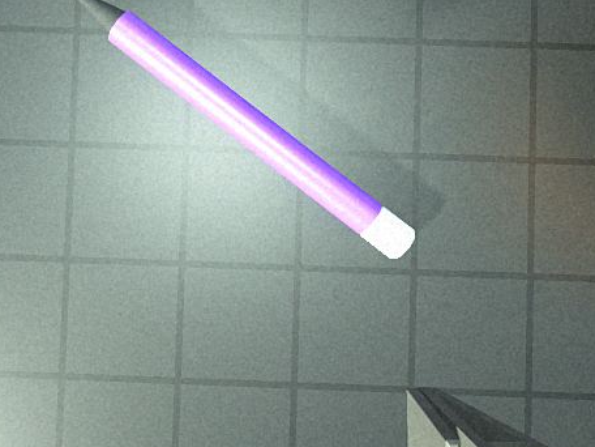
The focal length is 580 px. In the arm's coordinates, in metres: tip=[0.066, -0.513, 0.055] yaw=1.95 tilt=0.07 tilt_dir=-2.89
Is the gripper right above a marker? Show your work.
Marker: at (249, 127)
Spot straight below the gripper: (197, 313)
Error right in the picture ≈ 0.020 m
Error up in the picture ≈ 0.064 m
Picture right, in the arm's axes = (cos(yaw), sin(yaw)) = (cos(1.95), sin(1.95)) = (-0.370, 0.929)
Picture up, in the arm's axes = (-sin(yaw), cos(yaw)) = (-0.929, -0.370)
Move = error right * picture right + error up * picture up = 0.020 * (-0.370, 0.929) + 0.064 * (-0.929, -0.370) = (-0.067, -0.005) m
Goal = tip + move = (0.066, -0.513) + (-0.067, -0.005) = (-0.001, -0.518) m
Length of the move = sqrt((-0.067)^2 + (-0.005)^2) = 0.067 m
Lined up (within 0.02 m)? 0.067 >= 0.02, so no
